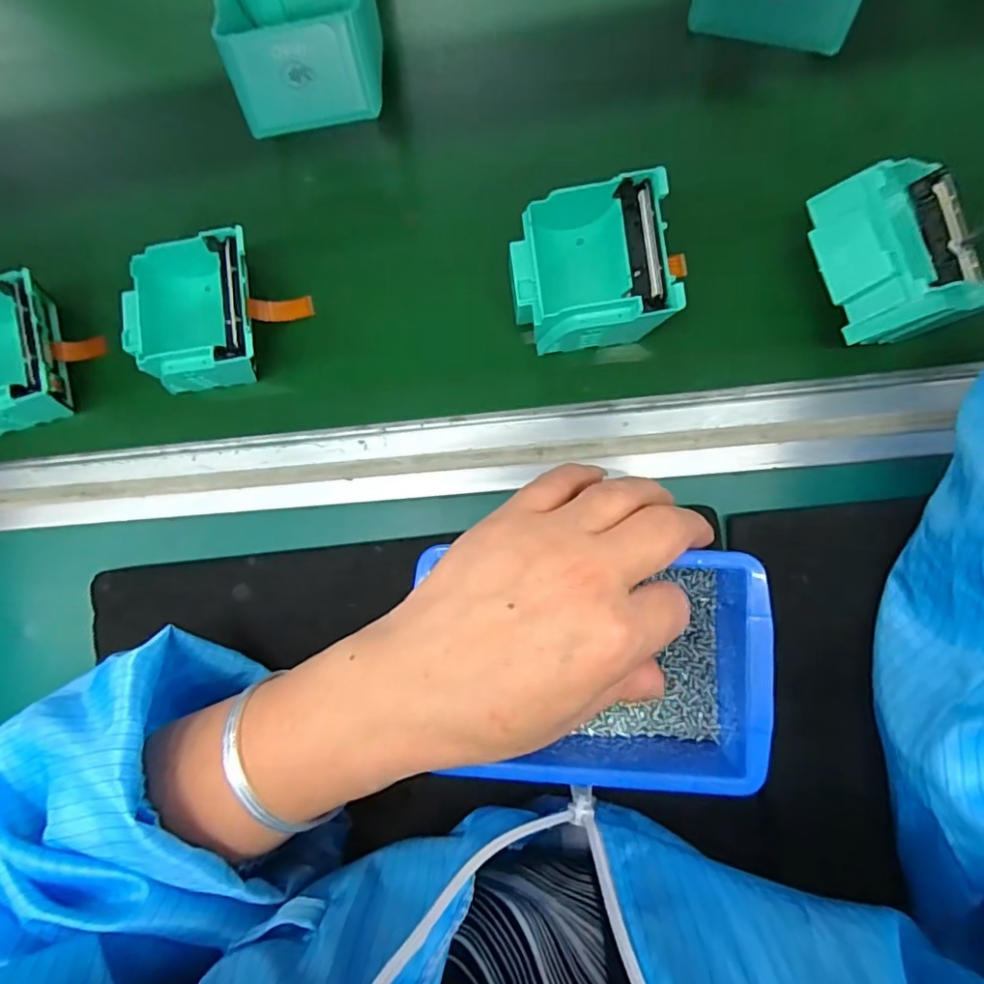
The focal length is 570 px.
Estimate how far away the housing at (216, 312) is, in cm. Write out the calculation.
Edge pixels: (120, 306), (313, 306)
Physical span ~ 11.1 cm
Span in pixels = 313 - 120 = 193 px
Depth = focal length * physical span / span in pixels = 570 * 11.1 / 193 = 32.8 cm
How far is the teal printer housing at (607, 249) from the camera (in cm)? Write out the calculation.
Edge pixels: (514, 304), (682, 277)
Physical span ~ 9.1 cm
Span in pixels = sqrt((682 - 514)**2 + (304 - 277)**2) = 170 px
Depth = focal length * physical span / span in pixels = 570 * 9.1 / 170 = 30.5 cm
